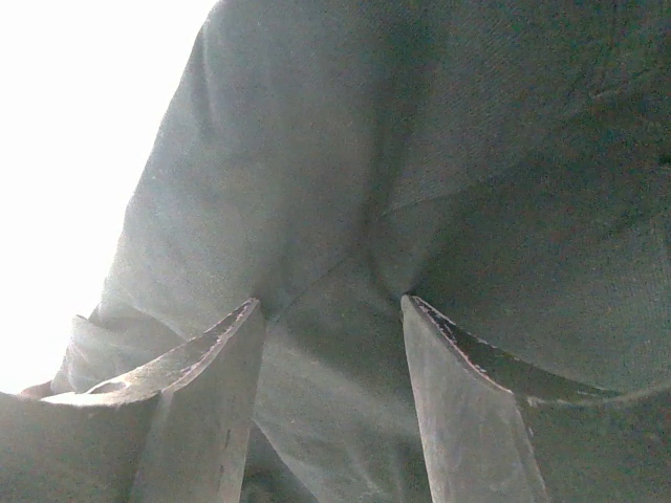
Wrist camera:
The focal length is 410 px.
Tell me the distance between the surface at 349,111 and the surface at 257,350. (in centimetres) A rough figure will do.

Roughly 8 centimetres

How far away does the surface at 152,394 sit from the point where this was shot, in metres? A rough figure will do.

Roughly 0.07 metres

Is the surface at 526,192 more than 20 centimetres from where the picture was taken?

No

